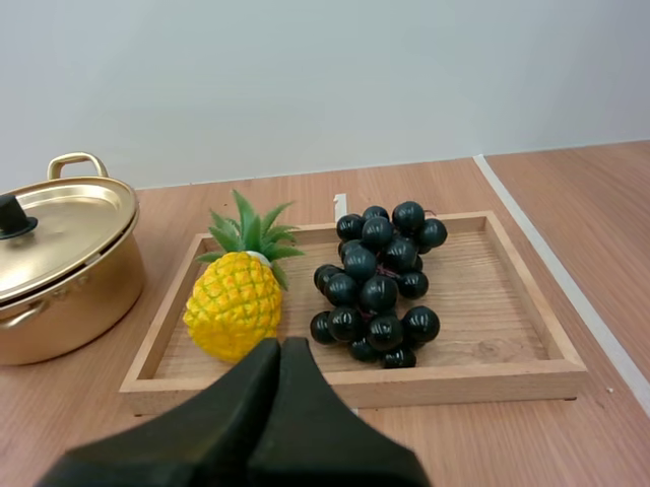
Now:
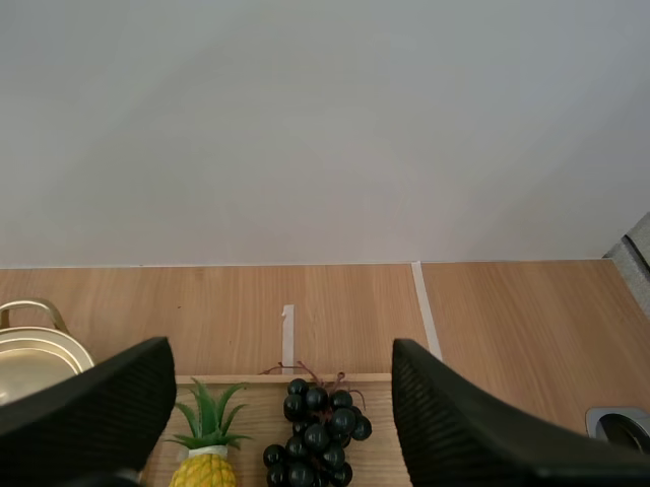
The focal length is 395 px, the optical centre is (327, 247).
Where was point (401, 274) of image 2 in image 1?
[463, 164]
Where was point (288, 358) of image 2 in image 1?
hidden
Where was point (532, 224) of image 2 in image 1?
[605, 80]
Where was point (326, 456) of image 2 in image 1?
[391, 250]
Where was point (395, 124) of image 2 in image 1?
out of view
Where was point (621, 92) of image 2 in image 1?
out of view
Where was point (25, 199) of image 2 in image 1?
[90, 90]
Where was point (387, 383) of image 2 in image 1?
[461, 224]
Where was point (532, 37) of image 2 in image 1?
out of view
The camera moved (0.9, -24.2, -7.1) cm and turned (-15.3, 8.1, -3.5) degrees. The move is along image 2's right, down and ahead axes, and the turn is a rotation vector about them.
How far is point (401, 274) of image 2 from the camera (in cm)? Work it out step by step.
Match in image 1: (463, 164)
Lens distortion: small
Corrected for the turn = (463, 164) rotated by (15.3, -8.1, 3.5) degrees = (421, 58)
Shift in y = 58 - 274 = -216 px
Pixels from centre = 58 - 247 = -189 px
Depth = (focal length · move down - pixels from centre · move ahead) / shift = (395 · (-24.2) - (-189) · (-7.1)) / (-216) = (-9559 - 1341.9) / (-216) = -10900.9 / (-216) = 50.5 cm
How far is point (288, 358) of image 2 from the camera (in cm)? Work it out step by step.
Match in image 1: hidden, so can't triangulate
Estimated depth ≈ 43.3 cm
